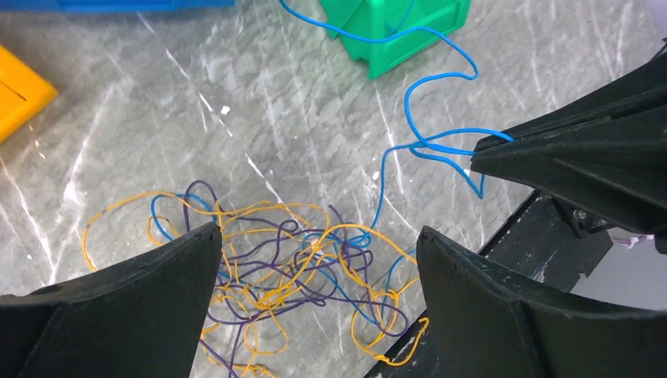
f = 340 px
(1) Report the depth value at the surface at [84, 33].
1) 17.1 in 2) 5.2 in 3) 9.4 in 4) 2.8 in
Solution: 3) 9.4 in
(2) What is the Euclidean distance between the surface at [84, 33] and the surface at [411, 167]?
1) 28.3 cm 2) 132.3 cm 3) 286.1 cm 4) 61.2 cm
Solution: 1) 28.3 cm
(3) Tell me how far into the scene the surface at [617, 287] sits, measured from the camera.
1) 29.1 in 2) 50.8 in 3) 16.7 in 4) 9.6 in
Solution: 3) 16.7 in
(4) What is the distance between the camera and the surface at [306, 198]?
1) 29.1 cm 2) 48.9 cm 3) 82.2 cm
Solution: 1) 29.1 cm
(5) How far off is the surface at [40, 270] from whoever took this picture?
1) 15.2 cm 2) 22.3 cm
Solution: 2) 22.3 cm
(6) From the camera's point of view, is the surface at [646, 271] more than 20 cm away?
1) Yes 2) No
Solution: 1) Yes
